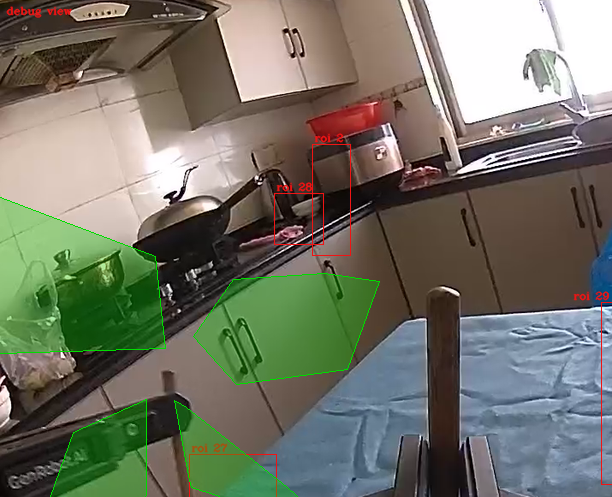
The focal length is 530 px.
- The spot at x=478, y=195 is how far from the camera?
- 1.60 meters
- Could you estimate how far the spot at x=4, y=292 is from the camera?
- 1.38 meters
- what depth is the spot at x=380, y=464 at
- 0.46 meters
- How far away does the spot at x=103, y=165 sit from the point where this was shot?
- 1.70 meters
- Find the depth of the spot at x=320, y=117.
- 2.19 meters
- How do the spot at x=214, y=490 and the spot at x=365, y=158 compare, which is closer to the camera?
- the spot at x=214, y=490
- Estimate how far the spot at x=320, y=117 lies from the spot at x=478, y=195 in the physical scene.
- 0.85 meters
